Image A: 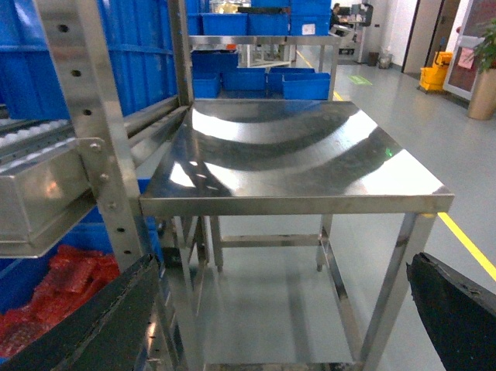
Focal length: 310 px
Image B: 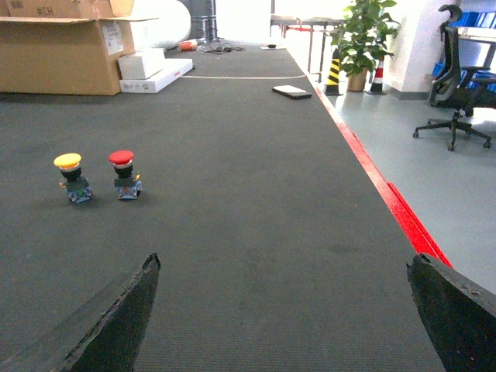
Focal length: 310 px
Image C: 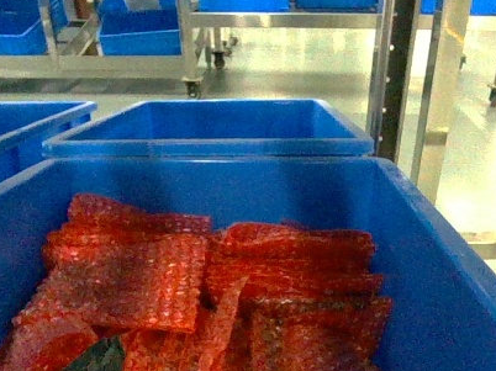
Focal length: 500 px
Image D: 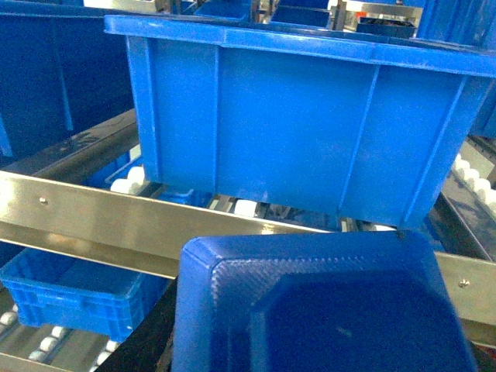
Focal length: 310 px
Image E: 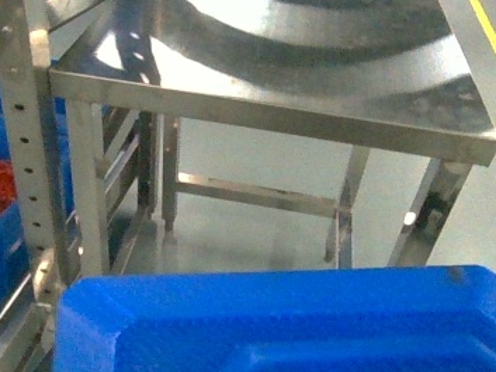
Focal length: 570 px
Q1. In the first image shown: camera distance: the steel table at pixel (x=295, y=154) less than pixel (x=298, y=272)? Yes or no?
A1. Yes

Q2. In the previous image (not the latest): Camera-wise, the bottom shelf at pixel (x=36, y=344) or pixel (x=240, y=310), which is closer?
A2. pixel (x=240, y=310)

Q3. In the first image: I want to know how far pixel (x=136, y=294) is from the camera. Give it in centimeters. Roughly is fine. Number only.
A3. 8

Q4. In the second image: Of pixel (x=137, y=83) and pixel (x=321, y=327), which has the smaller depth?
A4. pixel (x=321, y=327)

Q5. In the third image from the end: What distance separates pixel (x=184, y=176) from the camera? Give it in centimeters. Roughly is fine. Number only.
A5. 52

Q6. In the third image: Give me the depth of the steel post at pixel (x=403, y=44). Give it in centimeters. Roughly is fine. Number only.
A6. 74

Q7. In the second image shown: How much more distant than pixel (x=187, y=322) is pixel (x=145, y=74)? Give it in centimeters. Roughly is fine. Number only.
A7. 82

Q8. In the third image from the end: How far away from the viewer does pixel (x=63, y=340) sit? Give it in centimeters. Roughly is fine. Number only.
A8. 30

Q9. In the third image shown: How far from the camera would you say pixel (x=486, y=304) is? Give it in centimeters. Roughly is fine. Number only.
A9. 22

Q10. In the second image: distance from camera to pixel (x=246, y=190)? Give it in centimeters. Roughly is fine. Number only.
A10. 56

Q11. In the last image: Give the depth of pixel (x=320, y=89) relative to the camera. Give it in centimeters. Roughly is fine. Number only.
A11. 74

